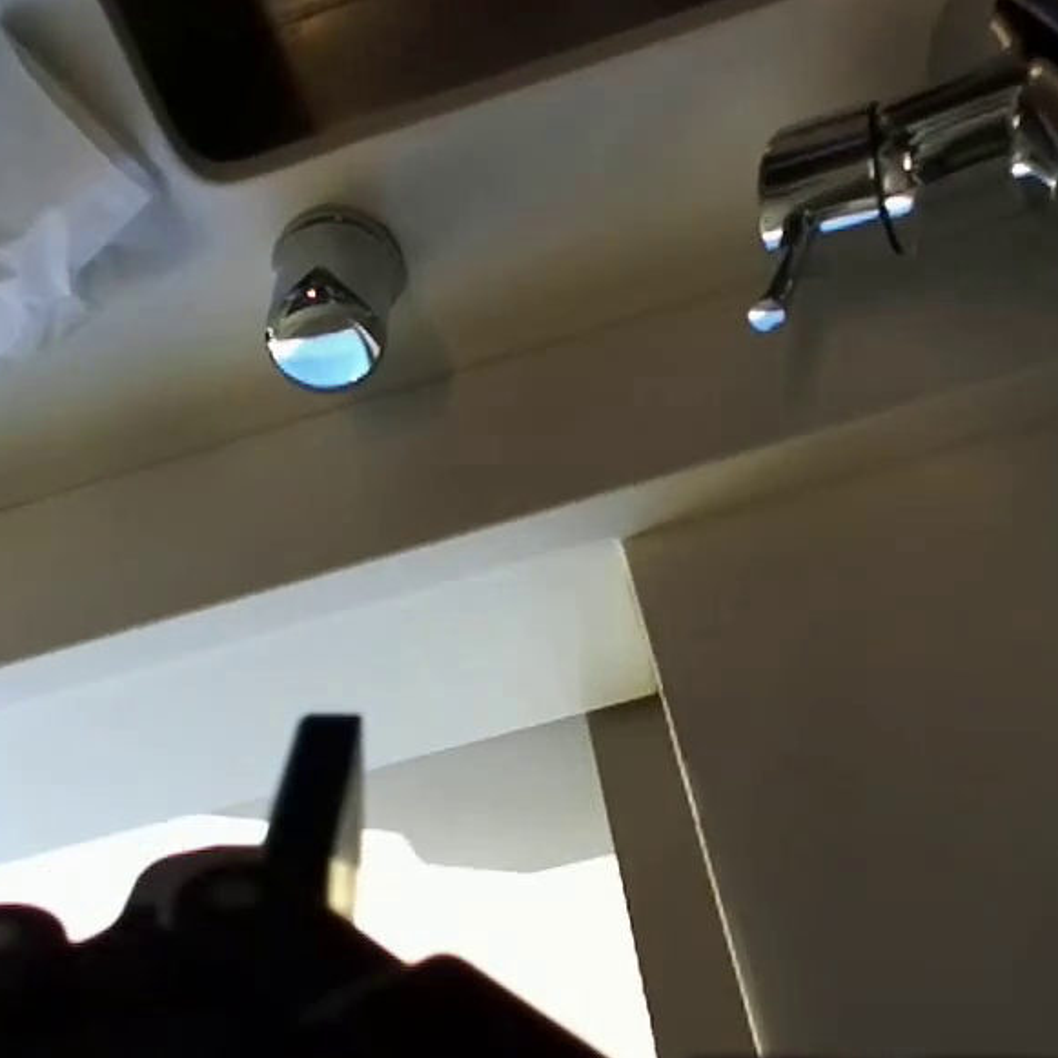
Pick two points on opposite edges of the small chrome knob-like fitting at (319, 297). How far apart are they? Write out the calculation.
True size ≈ 4.0 cm
Edge pixels: (274, 294), (392, 303)
Size in pixels = √((392 - 274)² + (303 - 294)²) = 118 px
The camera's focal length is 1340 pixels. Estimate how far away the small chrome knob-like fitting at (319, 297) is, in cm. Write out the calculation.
Distance from the camera = focal length · true size / size in pixels = 1340 · 4.0 / 118 = 45.4 cm
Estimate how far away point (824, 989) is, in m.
0.32
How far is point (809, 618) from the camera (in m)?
0.40
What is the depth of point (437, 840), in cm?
86.5
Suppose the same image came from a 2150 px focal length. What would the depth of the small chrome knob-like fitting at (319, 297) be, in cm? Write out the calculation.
Distance from the camera = focal length · true size / size in pixels = 2150 · 4.0 / 118 = 72.9 cm
